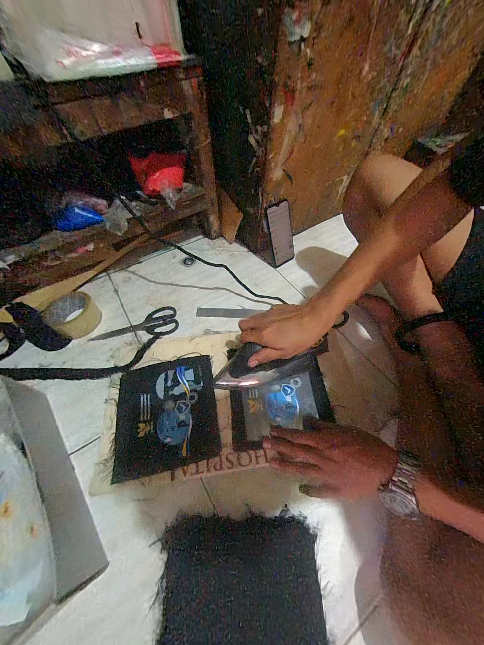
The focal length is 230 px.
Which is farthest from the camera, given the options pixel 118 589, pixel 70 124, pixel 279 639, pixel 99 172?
pixel 99 172

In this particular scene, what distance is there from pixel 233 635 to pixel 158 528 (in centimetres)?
14.3

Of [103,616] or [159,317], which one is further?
[159,317]

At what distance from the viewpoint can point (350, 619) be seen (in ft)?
0.91

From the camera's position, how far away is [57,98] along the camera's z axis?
13.36 inches

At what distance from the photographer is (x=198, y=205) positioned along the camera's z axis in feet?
1.89

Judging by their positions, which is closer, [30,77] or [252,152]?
[30,77]

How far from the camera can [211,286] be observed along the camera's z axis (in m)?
0.58

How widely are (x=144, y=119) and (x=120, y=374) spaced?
0.48m

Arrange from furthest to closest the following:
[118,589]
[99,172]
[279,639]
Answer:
[99,172]
[118,589]
[279,639]

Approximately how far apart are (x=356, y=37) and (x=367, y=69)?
89 mm

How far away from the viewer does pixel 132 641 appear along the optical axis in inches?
10.58

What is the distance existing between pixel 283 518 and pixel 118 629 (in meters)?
0.23

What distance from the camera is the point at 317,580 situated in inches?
11.22

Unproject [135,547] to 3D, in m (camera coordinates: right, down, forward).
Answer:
(-0.148, 0.312, 0.315)

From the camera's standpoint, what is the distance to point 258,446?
0.37 meters

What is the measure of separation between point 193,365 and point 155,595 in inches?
12.01

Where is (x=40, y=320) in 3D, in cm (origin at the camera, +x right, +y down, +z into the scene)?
(-43.6, -0.5, 49.2)

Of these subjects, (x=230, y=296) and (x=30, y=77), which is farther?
(x=230, y=296)

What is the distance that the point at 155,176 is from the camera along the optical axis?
0.50 m

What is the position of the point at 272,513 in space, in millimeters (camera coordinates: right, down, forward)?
(45, 283, 336)

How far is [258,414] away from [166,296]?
35.4cm

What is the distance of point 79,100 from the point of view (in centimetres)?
34.9
